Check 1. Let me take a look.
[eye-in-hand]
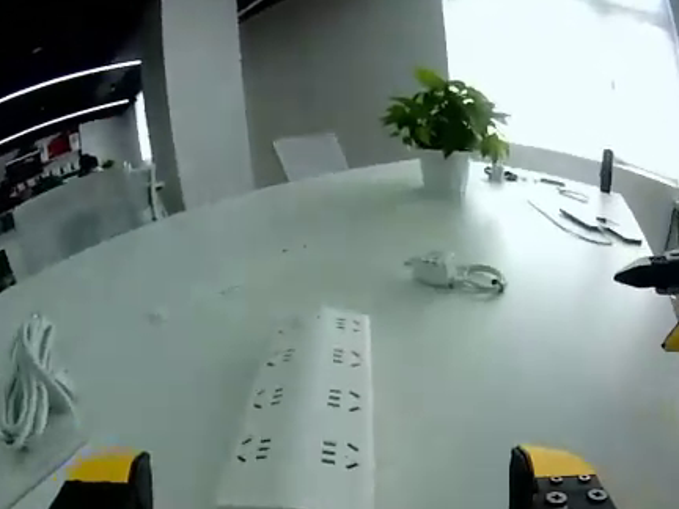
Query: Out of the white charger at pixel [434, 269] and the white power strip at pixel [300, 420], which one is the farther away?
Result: The white charger is farther.
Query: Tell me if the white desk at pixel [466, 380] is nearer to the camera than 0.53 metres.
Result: Yes
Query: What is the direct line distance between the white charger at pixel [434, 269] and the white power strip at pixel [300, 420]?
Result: Approximately 0.271 metres.
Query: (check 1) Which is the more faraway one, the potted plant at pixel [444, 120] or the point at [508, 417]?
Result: Looks like the potted plant at pixel [444, 120].
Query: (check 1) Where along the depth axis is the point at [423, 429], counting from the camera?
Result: Roughly 0.209 metres.
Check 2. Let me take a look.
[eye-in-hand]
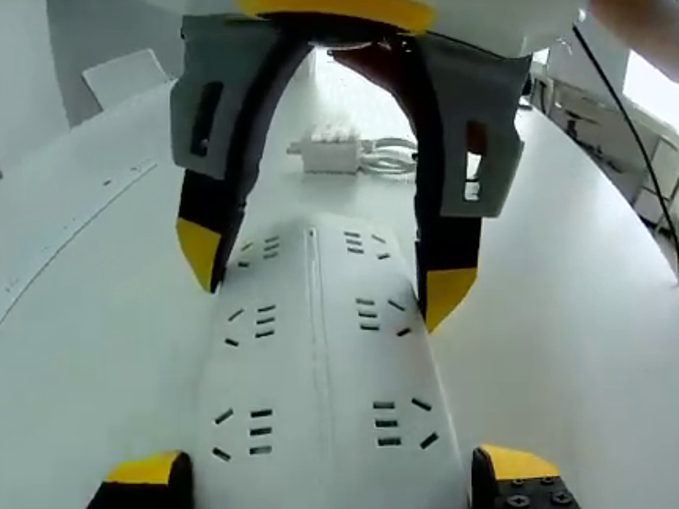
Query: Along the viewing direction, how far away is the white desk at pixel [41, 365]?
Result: The camera is 0.129 metres from the white desk at pixel [41, 365].
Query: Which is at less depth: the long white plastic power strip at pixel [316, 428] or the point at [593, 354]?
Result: The long white plastic power strip at pixel [316, 428] is in front.
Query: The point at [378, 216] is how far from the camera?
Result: The point at [378, 216] sits about 0.236 metres away.
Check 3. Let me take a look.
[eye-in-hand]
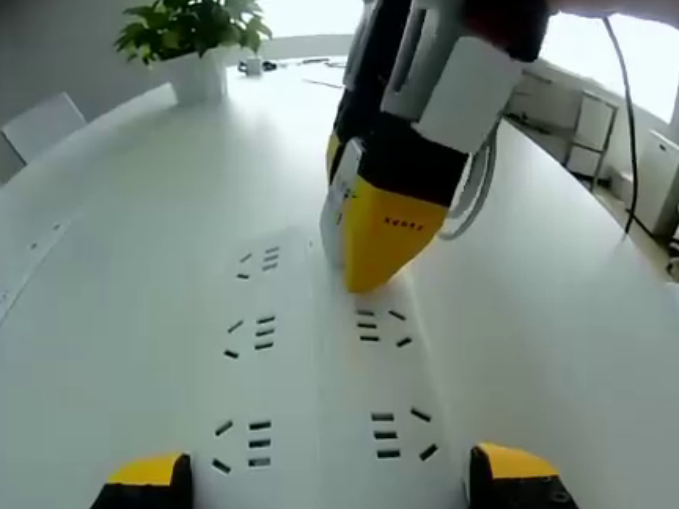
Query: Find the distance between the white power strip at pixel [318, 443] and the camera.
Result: Roughly 0.086 metres.
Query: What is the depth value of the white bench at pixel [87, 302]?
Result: Maybe 0.179 metres.
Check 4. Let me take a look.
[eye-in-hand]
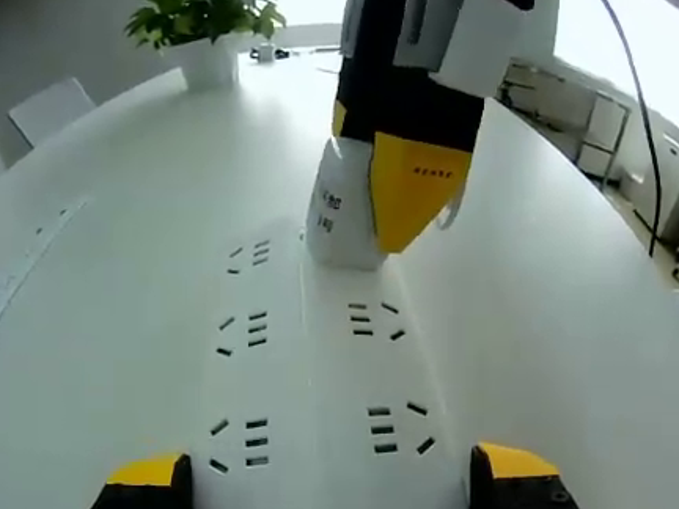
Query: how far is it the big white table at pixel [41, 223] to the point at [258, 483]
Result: Straight line: 0.373 metres.
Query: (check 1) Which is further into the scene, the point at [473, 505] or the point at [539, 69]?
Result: Looks like the point at [539, 69].
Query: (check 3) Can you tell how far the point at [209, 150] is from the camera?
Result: Close to 0.380 metres.
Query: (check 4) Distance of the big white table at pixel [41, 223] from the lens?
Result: Maybe 0.258 metres.
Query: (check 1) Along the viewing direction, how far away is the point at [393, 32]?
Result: The depth is 2.126 metres.
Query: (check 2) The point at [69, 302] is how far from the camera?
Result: 0.169 metres, roughly.
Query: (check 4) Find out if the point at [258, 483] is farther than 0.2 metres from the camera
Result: No
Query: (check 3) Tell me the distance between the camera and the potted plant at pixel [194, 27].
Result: I'd say 0.526 metres.
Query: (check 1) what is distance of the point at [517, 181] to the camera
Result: About 1.170 metres.
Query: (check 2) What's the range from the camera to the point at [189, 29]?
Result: Looks like 0.076 metres.
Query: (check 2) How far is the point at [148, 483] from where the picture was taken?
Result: Its depth is about 0.064 metres.
